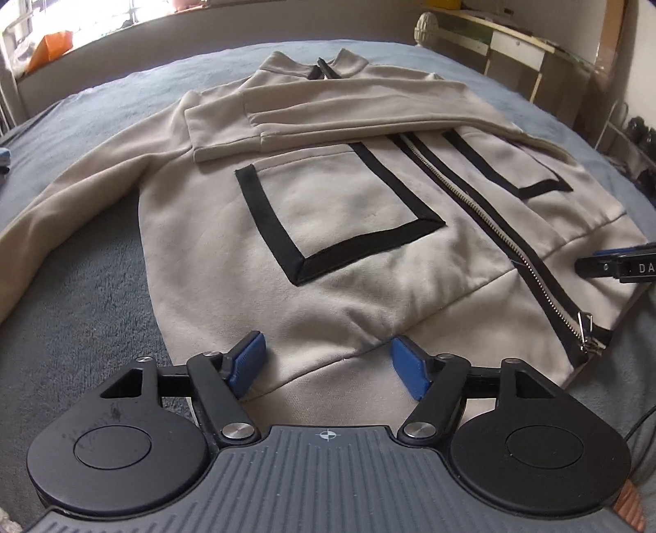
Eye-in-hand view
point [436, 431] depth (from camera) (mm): 60
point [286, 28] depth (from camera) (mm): 1085
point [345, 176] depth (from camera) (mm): 230
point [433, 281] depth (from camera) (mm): 165
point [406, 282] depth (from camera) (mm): 165
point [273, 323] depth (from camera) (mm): 153
